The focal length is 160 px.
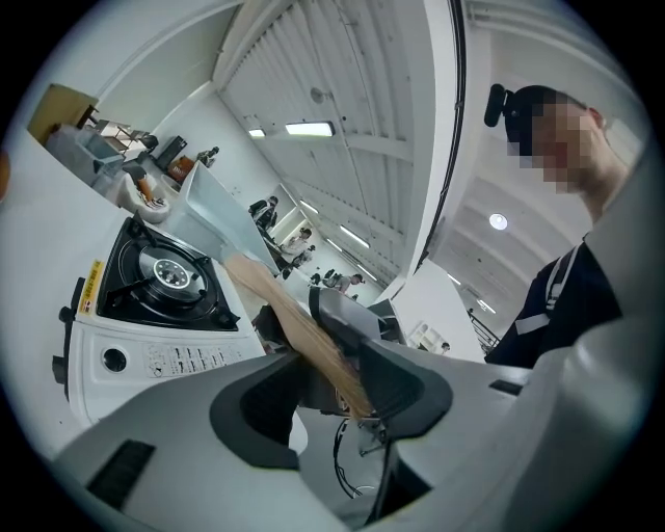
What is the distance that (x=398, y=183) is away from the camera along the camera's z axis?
6.778ft

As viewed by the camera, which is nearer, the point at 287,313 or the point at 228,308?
the point at 287,313

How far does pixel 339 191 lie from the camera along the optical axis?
3.741m

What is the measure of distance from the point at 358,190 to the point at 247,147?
454.8 cm

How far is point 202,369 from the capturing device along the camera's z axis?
133 millimetres

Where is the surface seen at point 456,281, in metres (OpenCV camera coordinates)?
(5.403, 0.702, 5.789)

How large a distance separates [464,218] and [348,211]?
160.29 inches

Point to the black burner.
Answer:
[166,271]

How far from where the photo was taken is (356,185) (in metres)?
2.909

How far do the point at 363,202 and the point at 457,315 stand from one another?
4.660 m

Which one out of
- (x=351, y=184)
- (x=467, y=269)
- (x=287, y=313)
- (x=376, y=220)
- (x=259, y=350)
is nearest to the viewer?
(x=287, y=313)

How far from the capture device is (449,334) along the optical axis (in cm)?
391.8

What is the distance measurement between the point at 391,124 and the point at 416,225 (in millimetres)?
1398

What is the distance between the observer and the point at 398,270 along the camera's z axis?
16.172 feet

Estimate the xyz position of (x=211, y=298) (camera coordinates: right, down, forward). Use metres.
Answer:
(-0.227, 0.063, 0.246)

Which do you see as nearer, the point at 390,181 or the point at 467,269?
the point at 390,181

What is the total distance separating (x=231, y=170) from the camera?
174.60 inches

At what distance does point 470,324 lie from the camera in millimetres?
3974
